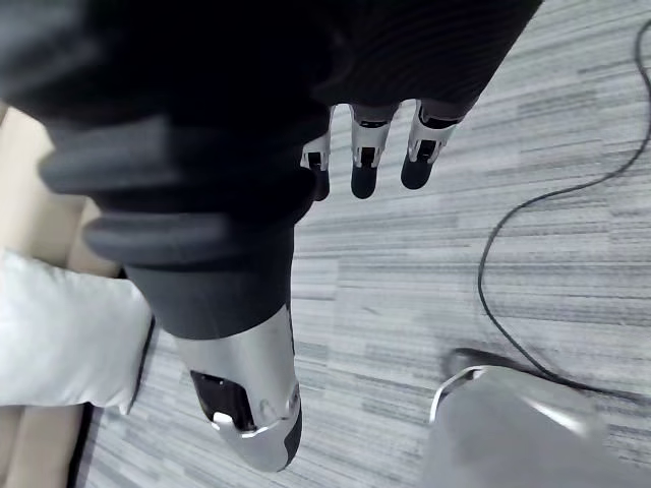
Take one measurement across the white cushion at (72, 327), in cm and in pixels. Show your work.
Real size ≈ 37.6 cm
Edges: (67, 404), (76, 272)
Size in pixels = √((76 - 67)² + (404 - 272)²) = 132 px
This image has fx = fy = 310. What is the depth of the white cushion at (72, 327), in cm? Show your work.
Distance = focal length · real size / size in pixels = 310 · 37.6 / 132 = 88.3 cm
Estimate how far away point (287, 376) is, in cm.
8.2
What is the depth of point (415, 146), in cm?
15.2
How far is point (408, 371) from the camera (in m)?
0.592
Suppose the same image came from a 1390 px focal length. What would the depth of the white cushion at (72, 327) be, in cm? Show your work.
Distance = focal length · real size / size in pixels = 1390 · 37.6 / 132 = 395.9 cm
